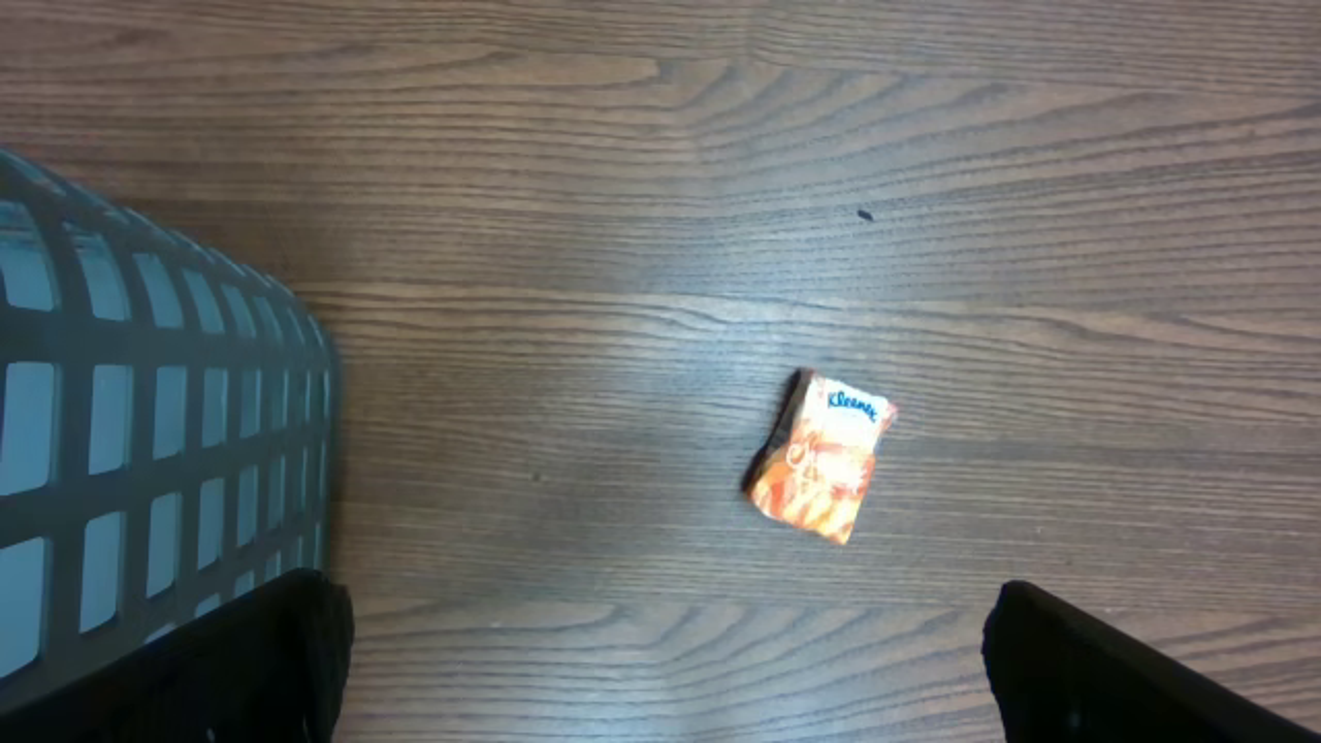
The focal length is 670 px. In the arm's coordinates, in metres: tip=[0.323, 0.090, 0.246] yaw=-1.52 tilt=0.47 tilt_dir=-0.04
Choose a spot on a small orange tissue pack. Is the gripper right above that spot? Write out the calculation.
Small orange tissue pack: at (814, 471)
Going straight down, the gripper lands at: (637, 442)
Offset right in the image: about 0.085 m
Offset up in the image: about -0.011 m
Image right, in the arm's axes = (cos(yaw), sin(yaw)) = (cos(-1.52), sin(-1.52)) = (0.051, -0.999)
Image up, in the arm's axes = (-sin(yaw), cos(yaw)) = (0.999, 0.051)
Move = offset right * image right + offset up * image up = 0.085 * (0.051, -0.999) + (-0.011) * (0.999, 0.051) = (-0.007, -0.085) m
New position = tip + move = (0.323, 0.090) + (-0.007, -0.085) = (0.316, 0.005) m
Distance to move = sqrt((-0.007)^2 + (-0.085)^2) = 0.085 m
Lined up (within 0.02 m)? 0.085 >= 0.02, so no
